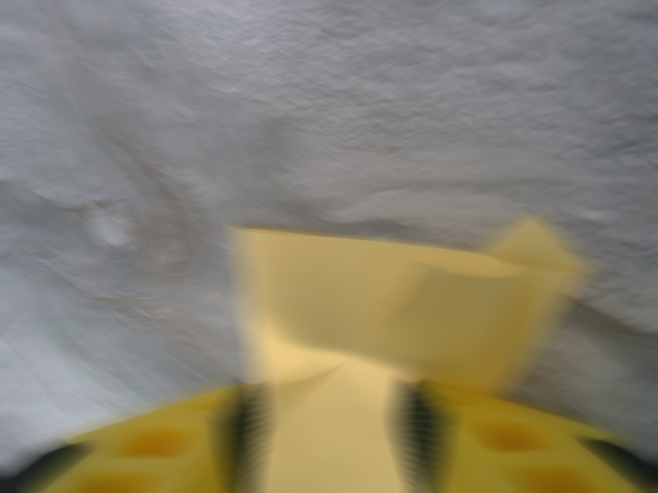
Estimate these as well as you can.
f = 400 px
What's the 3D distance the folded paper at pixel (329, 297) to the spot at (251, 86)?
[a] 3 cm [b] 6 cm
[b] 6 cm
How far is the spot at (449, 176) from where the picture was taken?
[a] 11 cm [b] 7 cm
[b] 7 cm
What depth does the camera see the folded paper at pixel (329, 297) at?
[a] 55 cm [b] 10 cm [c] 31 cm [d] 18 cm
[b] 10 cm
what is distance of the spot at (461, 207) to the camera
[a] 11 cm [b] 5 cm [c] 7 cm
[c] 7 cm
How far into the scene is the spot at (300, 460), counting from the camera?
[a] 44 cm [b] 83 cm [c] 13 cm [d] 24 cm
[c] 13 cm
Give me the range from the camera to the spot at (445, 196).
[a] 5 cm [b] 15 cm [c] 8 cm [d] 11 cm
[c] 8 cm
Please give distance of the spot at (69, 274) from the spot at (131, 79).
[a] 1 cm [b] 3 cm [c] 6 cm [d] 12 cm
[d] 12 cm
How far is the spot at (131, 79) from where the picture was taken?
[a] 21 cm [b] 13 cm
[b] 13 cm
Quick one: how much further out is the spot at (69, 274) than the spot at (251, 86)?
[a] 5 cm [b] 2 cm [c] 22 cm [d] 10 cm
[d] 10 cm
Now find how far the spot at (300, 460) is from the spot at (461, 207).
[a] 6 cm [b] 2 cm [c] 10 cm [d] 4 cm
[c] 10 cm
